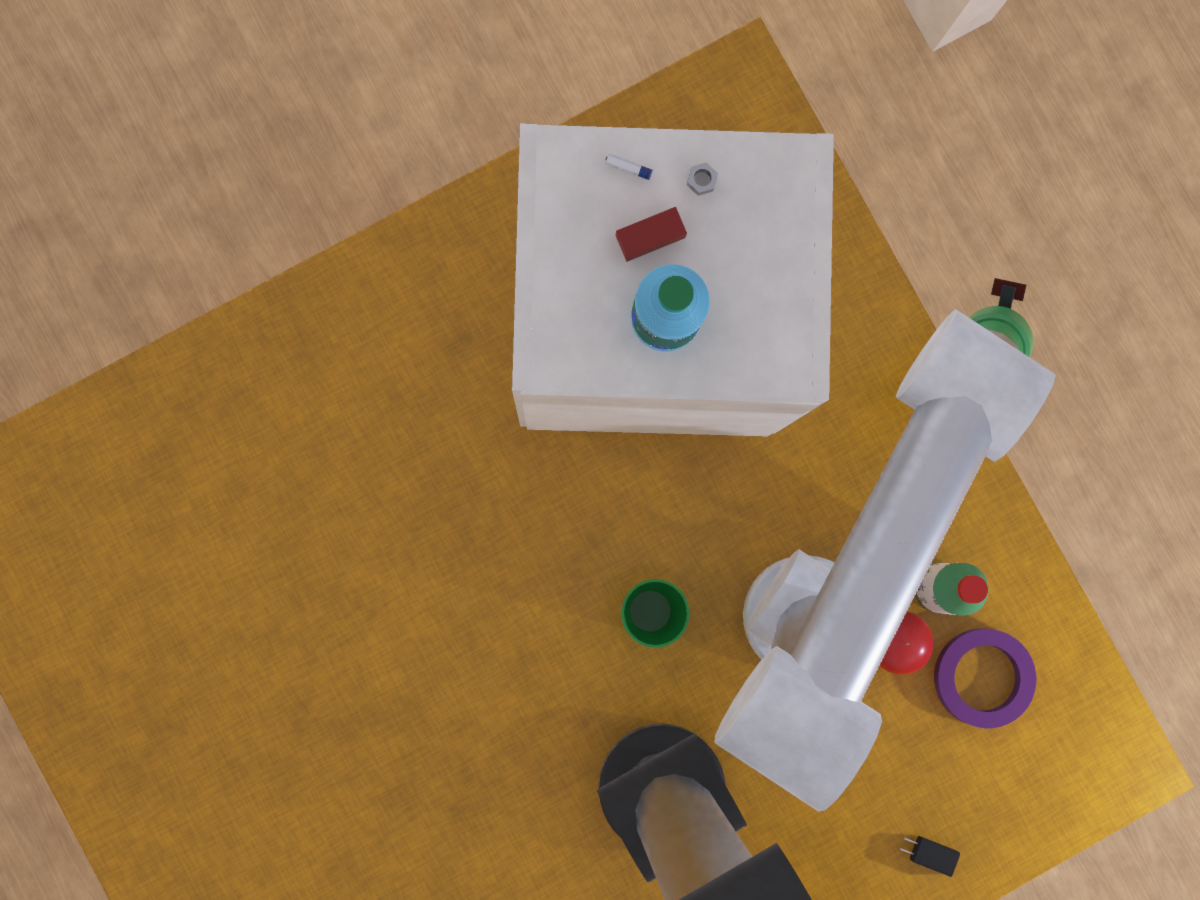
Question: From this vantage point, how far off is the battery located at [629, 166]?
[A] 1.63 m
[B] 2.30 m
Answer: A

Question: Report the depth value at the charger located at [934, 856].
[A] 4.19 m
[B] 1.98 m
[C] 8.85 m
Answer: B

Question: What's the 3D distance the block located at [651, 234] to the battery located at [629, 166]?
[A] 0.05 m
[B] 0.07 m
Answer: B

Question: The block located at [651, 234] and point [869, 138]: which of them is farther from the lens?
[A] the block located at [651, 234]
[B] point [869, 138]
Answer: B

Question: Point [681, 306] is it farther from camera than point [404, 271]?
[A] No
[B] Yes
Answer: A

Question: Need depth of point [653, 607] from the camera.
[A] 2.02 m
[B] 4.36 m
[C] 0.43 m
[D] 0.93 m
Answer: A

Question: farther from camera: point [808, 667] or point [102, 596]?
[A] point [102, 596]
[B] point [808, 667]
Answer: A

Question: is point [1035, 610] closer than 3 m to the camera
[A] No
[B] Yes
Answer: B

